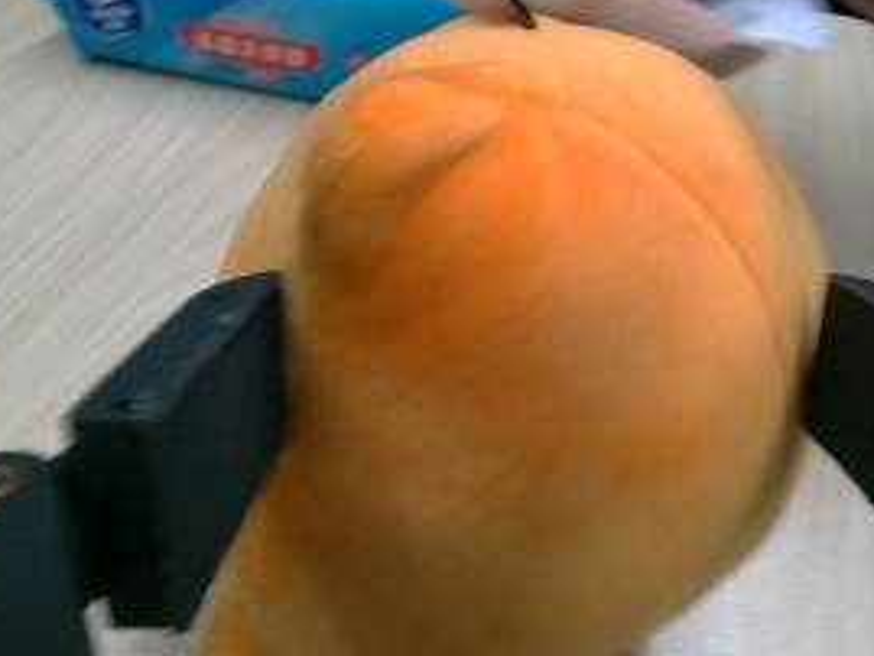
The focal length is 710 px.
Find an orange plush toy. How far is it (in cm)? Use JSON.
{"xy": [527, 225], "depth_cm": 8.0}
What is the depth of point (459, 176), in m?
0.081
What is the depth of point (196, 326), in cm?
7.8
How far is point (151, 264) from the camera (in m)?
0.228
